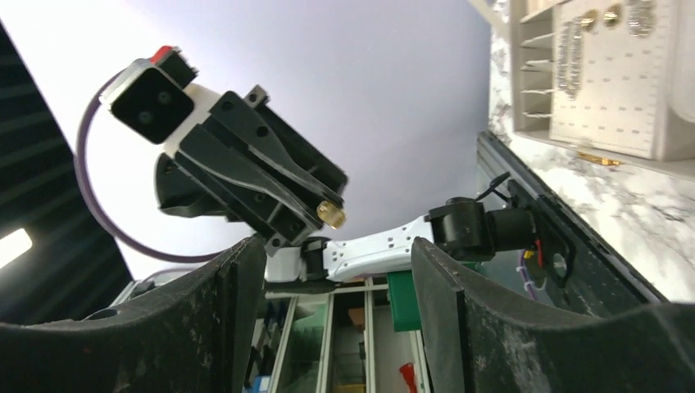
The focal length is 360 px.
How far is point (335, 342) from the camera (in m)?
2.720
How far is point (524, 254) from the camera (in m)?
0.565
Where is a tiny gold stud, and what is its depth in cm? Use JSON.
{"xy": [331, 214], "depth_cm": 17.1}
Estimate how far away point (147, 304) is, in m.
0.077
